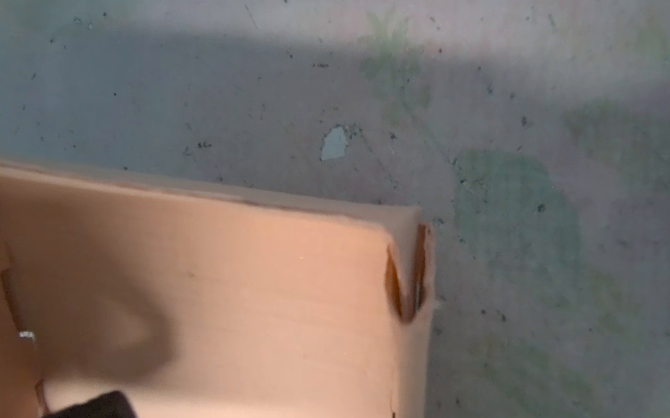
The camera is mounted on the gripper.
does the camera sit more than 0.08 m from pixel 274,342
yes

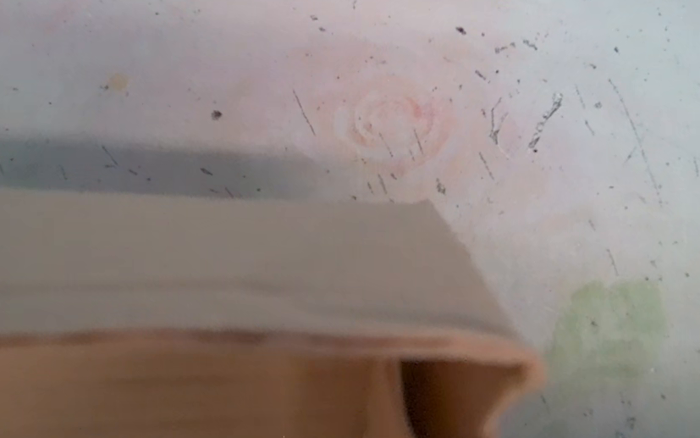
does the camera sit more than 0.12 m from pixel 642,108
yes

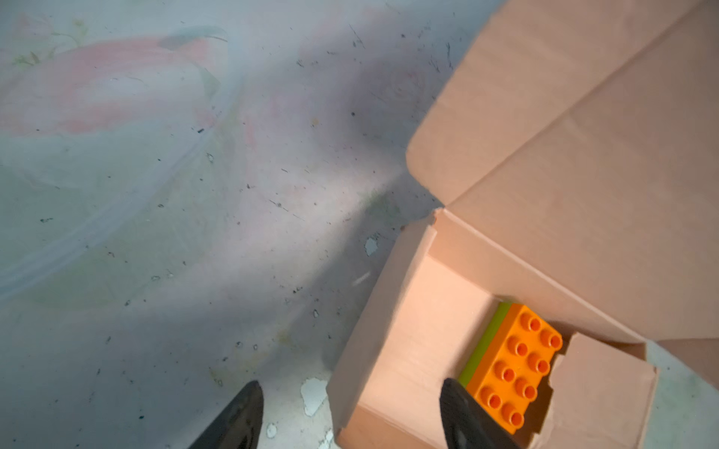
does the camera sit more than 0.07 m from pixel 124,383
yes

